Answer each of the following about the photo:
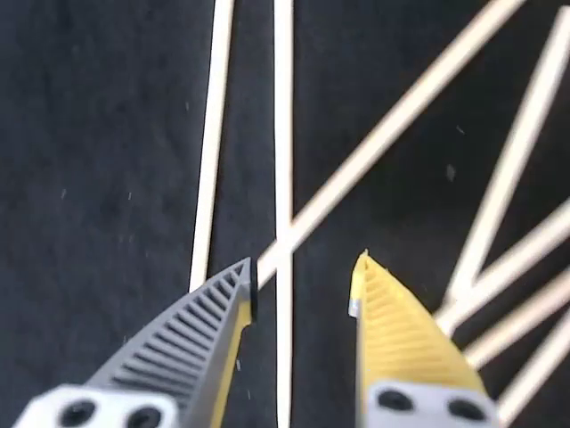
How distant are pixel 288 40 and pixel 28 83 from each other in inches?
3.73

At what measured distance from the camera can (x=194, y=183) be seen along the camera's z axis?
149mm

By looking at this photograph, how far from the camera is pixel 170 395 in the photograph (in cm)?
7.8

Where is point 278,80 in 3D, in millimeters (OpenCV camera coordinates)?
(1, -42, 135)

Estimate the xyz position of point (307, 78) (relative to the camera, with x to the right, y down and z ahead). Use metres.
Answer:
(0.011, -0.043, 0.135)

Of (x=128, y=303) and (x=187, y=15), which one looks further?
(x=128, y=303)

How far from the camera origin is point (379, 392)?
0.074 meters

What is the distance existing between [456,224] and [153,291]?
11.7 cm

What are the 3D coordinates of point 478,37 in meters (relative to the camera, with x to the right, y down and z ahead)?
(0.063, -0.053, 0.126)

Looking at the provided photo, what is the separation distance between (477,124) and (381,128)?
0.100 ft

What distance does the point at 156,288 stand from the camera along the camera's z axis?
163mm

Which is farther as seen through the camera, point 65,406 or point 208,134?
point 208,134

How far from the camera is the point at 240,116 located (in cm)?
14.1

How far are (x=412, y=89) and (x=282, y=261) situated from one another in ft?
0.242

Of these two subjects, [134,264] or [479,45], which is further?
[134,264]

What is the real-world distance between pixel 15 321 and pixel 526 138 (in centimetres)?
21.0

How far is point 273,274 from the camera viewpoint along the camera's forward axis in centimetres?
15.4

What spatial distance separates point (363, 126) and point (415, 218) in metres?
0.037

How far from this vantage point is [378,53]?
0.428 ft

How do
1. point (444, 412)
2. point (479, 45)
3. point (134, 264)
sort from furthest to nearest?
point (134, 264) → point (479, 45) → point (444, 412)

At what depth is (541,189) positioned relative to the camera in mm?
136

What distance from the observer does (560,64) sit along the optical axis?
12.5 centimetres

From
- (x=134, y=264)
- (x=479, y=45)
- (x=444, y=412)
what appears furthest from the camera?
(x=134, y=264)
